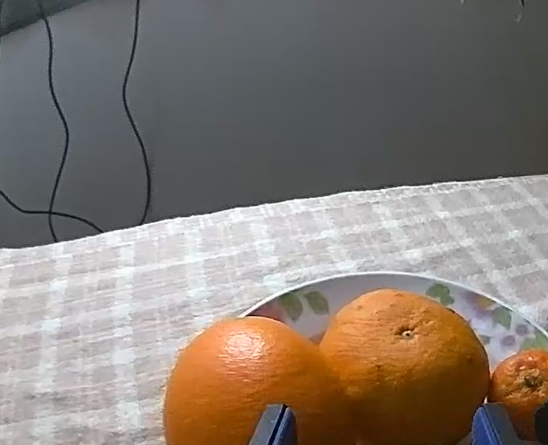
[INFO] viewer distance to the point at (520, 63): 68.4 cm
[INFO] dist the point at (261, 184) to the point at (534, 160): 49.1 cm
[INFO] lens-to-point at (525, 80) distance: 70.4 cm
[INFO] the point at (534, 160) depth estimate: 79.7 cm
